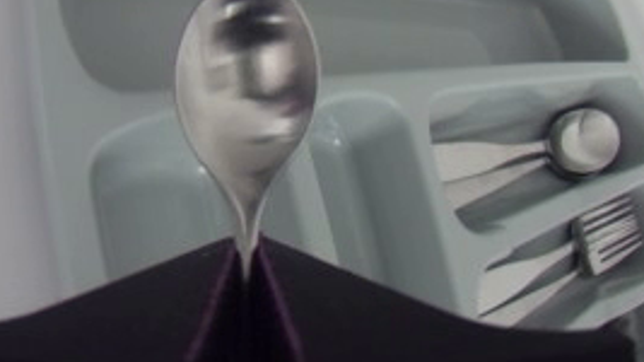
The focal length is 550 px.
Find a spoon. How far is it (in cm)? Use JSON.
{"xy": [244, 76], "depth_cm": 9.6}
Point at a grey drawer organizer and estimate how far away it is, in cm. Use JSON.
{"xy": [464, 20], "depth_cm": 30.4}
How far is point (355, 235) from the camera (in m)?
0.197
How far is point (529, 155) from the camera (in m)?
0.280
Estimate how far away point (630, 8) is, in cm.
51.3
